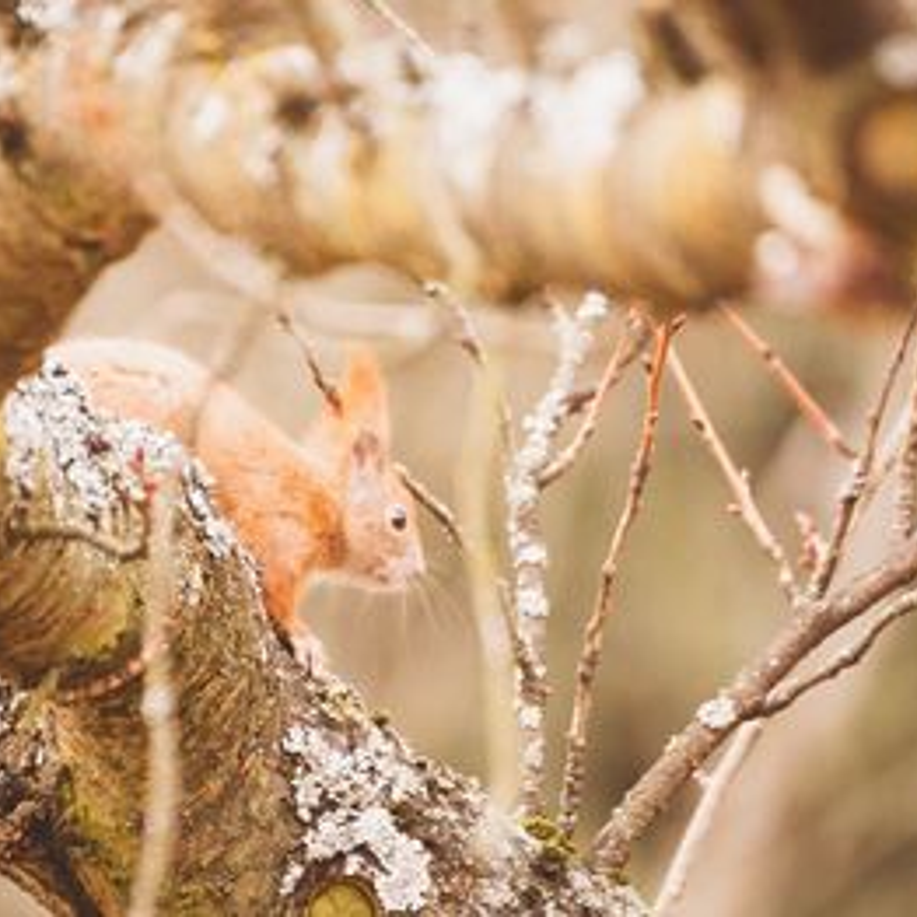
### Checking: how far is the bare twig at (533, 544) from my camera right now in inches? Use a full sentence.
The bare twig at (533, 544) sits 42.9 inches from the camera.

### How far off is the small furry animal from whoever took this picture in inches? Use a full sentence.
The distance between the camera and the small furry animal comes out to 57.2 inches.

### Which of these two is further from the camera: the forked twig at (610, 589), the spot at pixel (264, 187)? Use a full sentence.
Ranking the forked twig at (610, 589) and the spot at pixel (264, 187) by depth, the farther comes out as the forked twig at (610, 589).

